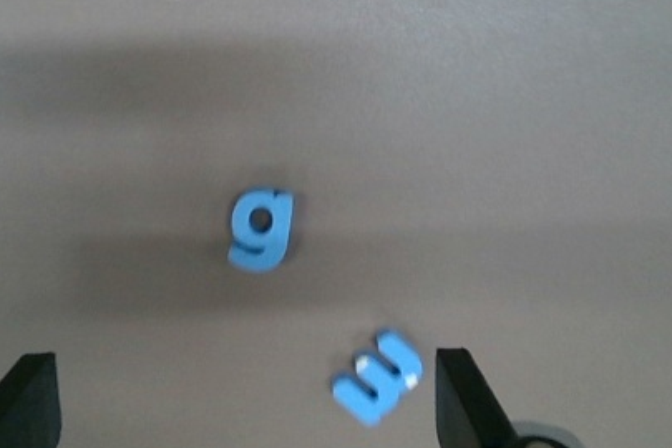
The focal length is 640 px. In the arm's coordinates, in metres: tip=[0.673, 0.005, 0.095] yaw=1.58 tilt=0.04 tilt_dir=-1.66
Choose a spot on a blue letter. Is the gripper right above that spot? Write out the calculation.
Blue letter: at (258, 251)
Where the gripper would land: (268, 251)
Offset right in the picture: about -0.005 m
Offset up in the picture: about -0.001 m
Picture right, in the arm's axes = (cos(yaw), sin(yaw)) = (cos(1.58), sin(1.58)) = (-0.009, 1.000)
Picture up, in the arm's axes = (-sin(yaw), cos(yaw)) = (-1.000, -0.009)
Move = offset right * picture right + offset up * picture up = -0.005 * (-0.009, 1.000) + (-0.001) * (-1.000, -0.009) = (0.001, -0.005) m
New position = tip + move = (0.673, 0.005) + (0.001, -0.005) = (0.674, 0.000) m
Distance to move = sqrt(0.001^2 + (-0.005)^2) = 0.005 m
Lined up (within 0.02 m)? 0.005 < 0.02, so yes
